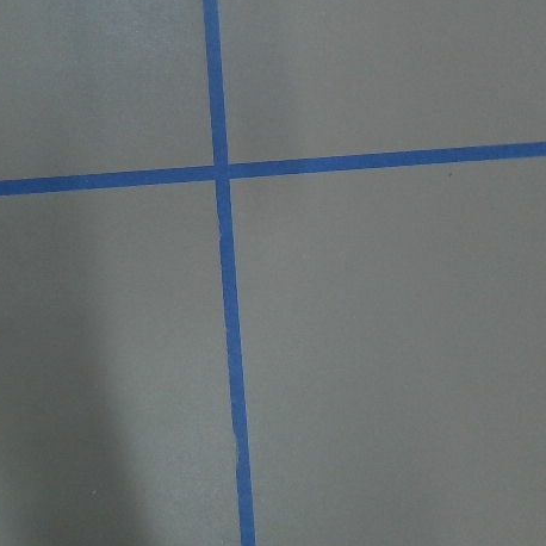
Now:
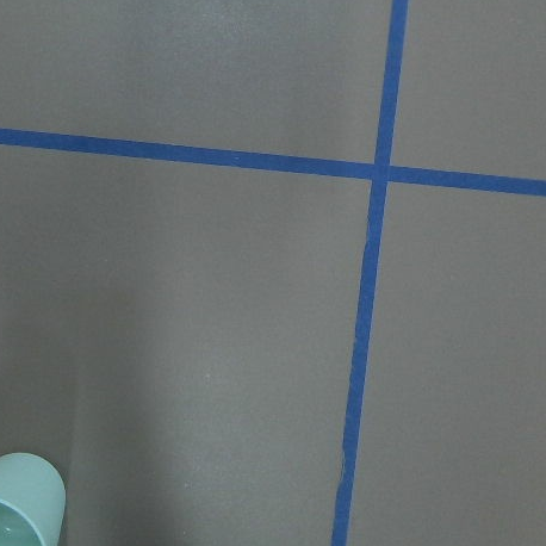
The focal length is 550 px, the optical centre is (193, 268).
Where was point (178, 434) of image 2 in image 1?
[78, 445]
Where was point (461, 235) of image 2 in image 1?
[306, 216]
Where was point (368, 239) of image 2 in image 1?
[222, 234]
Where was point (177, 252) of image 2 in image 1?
[46, 277]
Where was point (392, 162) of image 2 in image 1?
[230, 161]
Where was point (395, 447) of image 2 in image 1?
[282, 422]
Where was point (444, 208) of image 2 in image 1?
[285, 193]
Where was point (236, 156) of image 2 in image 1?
[85, 179]
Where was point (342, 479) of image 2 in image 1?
[239, 460]
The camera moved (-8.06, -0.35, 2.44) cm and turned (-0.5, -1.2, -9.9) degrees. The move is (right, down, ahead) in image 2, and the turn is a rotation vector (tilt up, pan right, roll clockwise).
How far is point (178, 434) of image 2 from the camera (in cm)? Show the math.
Same point in image 1: (78, 445)
Lens distortion: small
With the camera's turn undone = (78, 445) rotated by (0.5, 1.2, 9.9) degrees = (62, 418)
Shift in x = 62 - 178 = -116 px
Pixels from centre = 62 - 193 = -131 px
Depth = (focal length * move right - pixels from centre * move ahead) / shift = (550 * (-8.06) - (-131) * 2.44) / (-116) = (-4433 - (-319.64)) / (-116) = -4113.36 / (-116) = 35.5 cm
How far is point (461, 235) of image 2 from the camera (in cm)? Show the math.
Same point in image 1: (306, 216)
Lens distortion: small
With the camera's turn undone = (306, 216) rotated by (0.5, 1.2, 9.9) degrees = (326, 232)
Shift in x = 326 - 461 = -135 px
Pixels from centre = 326 - 193 = 133 px
Depth = (focal length * move right - pixels from centre * move ahead) / shift = (550 * (-8.06) - 133 * 2.44) / (-135) = (-4433 - 324.52) / (-135) = -4757.52 / (-135) = 35.2 cm
